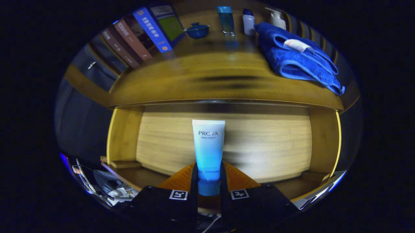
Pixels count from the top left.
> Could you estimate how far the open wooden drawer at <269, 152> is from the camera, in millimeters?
197 millimeters
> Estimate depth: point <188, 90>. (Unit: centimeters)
13.9 centimeters
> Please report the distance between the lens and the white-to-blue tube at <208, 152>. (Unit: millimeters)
105 millimeters
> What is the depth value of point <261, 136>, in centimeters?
21.1 centimeters
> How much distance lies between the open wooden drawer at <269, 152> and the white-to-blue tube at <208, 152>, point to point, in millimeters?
165 millimeters
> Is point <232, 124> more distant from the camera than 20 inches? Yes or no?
no
